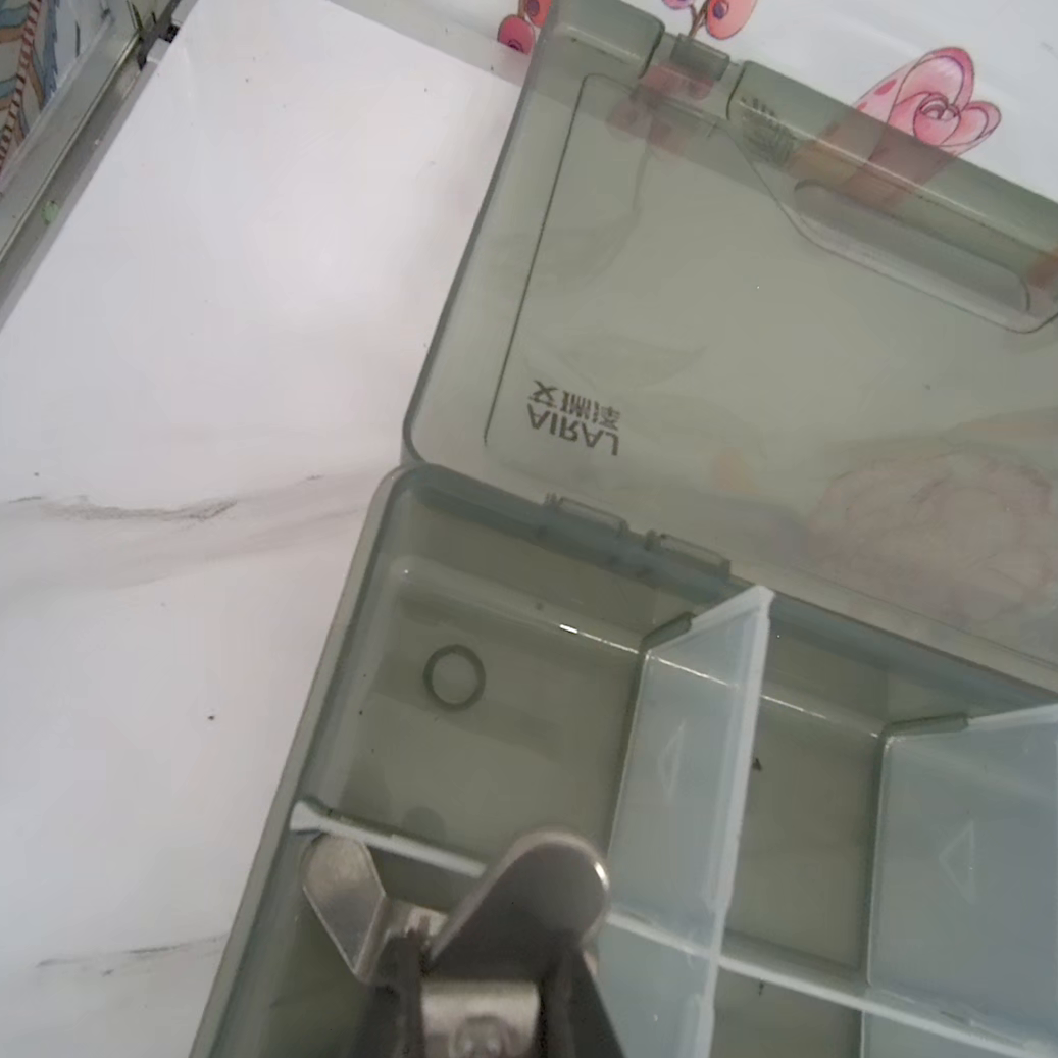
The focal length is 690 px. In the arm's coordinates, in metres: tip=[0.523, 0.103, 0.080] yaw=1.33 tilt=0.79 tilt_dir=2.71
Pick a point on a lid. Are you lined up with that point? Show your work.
Lid: at (787, 340)
Going straight down, the gripper lands at: (482, 990)
Error right in the picture ≈ 0.113 m
Error up in the picture ≈ 0.160 m
Picture right, in the arm's axes = (cos(yaw), sin(yaw)) = (cos(1.33), sin(1.33)) = (0.238, 0.971)
Picture up, in the arm's axes = (-sin(yaw), cos(yaw)) = (-0.971, 0.238)
Move = error right × picture right + error up × picture up = 0.113 × (0.238, 0.971) + 0.160 × (-0.971, 0.238) = (-0.128, 0.148) m
New position = tip + move = (0.523, 0.103) + (-0.128, 0.148) = (0.395, 0.251) m
Distance to move = √((-0.128)² + 0.148²) = 0.196 m
Lined up (within 0.02 m)? 0.196 ≥ 0.02, so no
